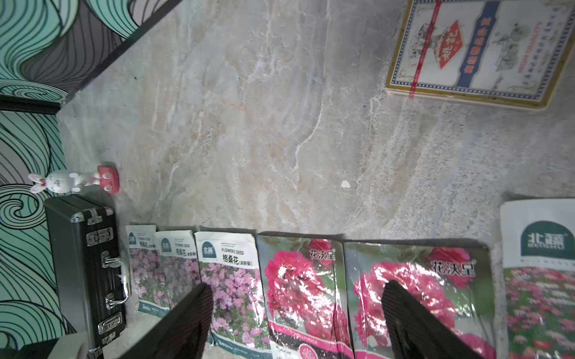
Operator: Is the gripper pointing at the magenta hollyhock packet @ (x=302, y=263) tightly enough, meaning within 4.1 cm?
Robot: No.
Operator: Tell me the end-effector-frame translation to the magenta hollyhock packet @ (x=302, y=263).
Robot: 0.9 cm to the right, 8.8 cm down and 9.5 cm forward.
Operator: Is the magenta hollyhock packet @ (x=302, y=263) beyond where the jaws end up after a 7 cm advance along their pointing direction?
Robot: Yes.
